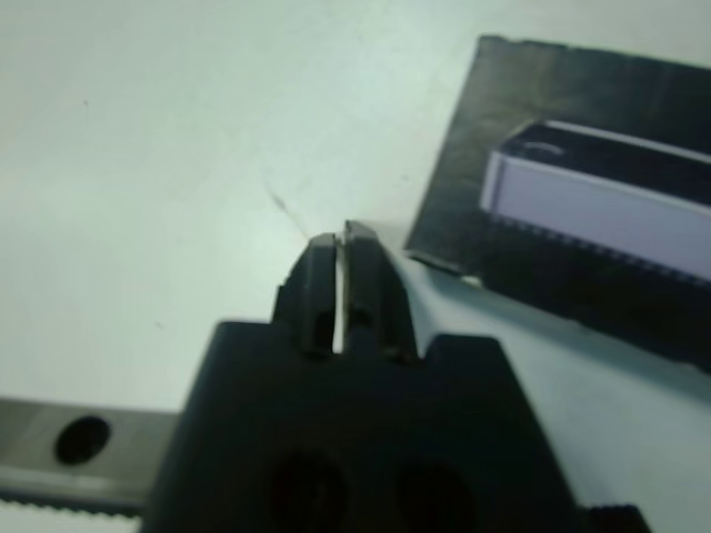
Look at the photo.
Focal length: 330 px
Operator: Find the depth of the spot at pixel (x=218, y=308). In cm, please. Just the number.
Robot: 13.1
Operator: Find the depth of the spot at pixel (x=171, y=178). In cm, please. Just the number.
Robot: 13.7
Operator: Find the depth of the spot at pixel (x=222, y=351). In cm, please. Just the number.
Robot: 5.2
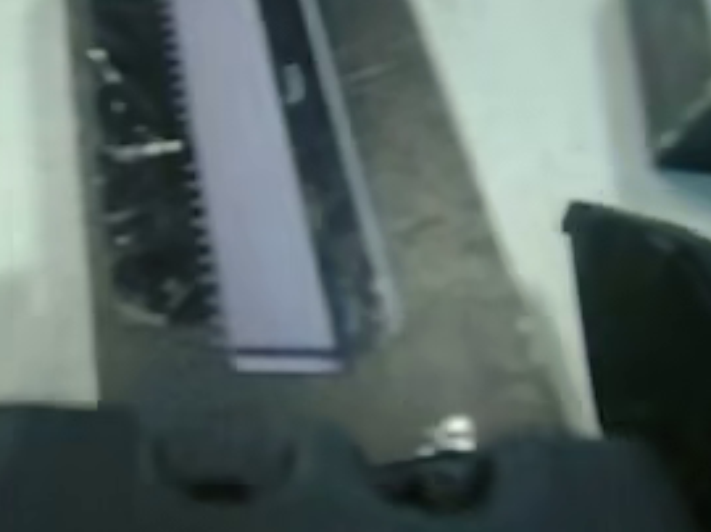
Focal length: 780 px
Operator: Find the depth of the spot at pixel (x=567, y=143). In cm, please. Just the number.
Robot: 14.9
Operator: Find the depth of the lid at (x=243, y=143). In cm, please. Just the number.
Robot: 10.6
Operator: Find the depth of the spot at pixel (x=53, y=298). In cm, please. Just the number.
Robot: 11.9
